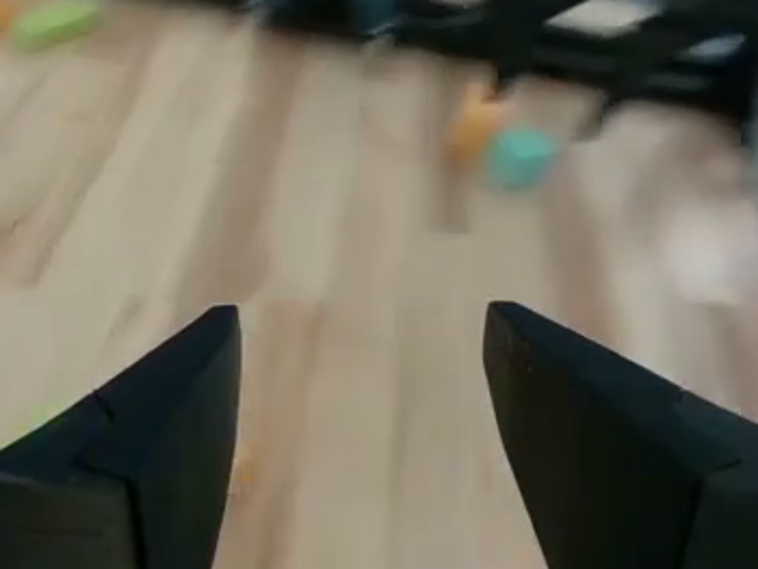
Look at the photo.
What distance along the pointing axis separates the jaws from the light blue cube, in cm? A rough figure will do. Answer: 37
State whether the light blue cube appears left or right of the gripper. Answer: right
